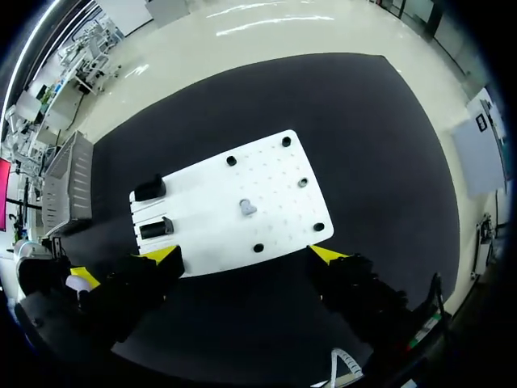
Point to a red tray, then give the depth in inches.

No red tray in view, so I can't say.

teleop here, will the board at (211, 212) fit between the pads at 9 inches open?

yes

